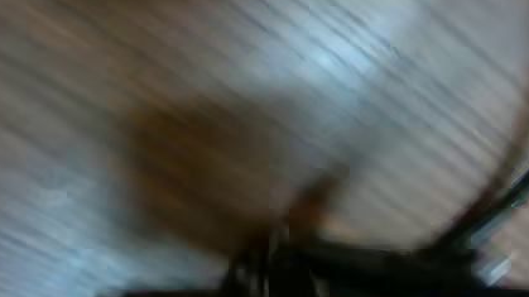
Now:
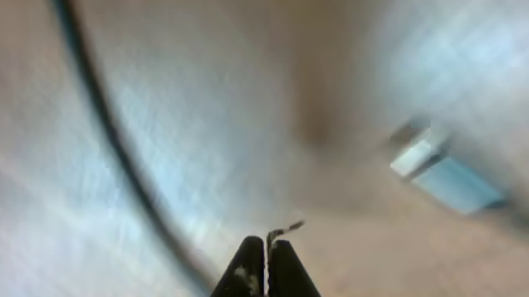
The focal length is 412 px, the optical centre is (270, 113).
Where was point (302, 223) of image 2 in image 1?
out of view
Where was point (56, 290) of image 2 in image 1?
out of view
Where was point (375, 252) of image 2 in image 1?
out of view
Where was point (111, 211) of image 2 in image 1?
out of view
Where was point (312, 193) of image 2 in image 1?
out of view
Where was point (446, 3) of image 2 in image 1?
out of view
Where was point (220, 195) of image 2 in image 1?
out of view
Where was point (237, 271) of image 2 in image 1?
on the gripper
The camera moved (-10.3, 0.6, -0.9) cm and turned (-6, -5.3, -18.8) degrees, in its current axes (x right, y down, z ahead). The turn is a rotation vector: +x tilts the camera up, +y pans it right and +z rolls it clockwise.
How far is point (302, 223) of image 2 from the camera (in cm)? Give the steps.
Same point in image 1: out of view, so can't triangulate
Estimated depth ≈ 12.6 cm
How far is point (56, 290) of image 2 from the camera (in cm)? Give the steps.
Same point in image 1: out of view, so can't triangulate
Estimated depth ≈ 14.6 cm
